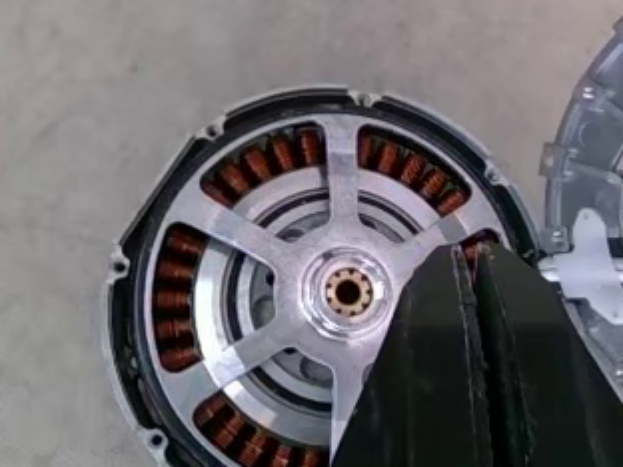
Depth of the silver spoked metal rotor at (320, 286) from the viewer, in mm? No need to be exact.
Approx. 154 mm.
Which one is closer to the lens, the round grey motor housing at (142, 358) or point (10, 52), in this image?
The round grey motor housing at (142, 358).
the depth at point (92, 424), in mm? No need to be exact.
Approx. 186 mm.
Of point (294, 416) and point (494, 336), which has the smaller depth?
Point (494, 336).
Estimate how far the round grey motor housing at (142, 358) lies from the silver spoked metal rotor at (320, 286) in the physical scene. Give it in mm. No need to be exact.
Approx. 36 mm.
